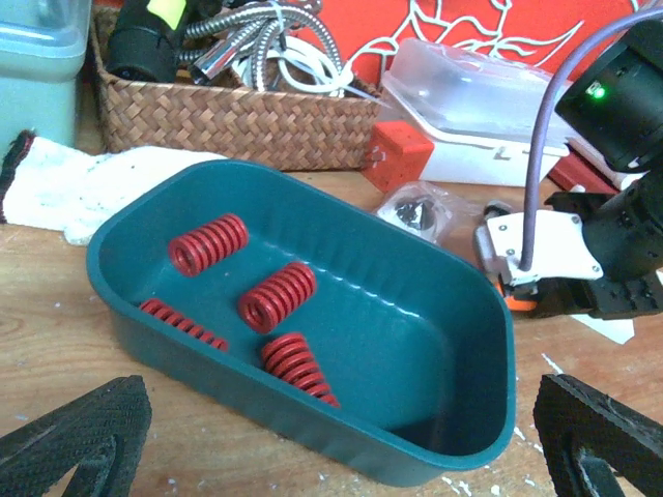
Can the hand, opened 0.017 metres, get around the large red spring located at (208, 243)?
no
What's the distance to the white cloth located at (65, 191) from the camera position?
Roughly 28.9 centimetres from the viewpoint.
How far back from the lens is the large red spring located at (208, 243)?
The camera is 28.2 centimetres from the large red spring located at (208, 243).
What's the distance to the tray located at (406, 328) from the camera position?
Roughly 31.7 centimetres from the viewpoint.
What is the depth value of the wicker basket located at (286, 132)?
Estimated at 38.6 centimetres.
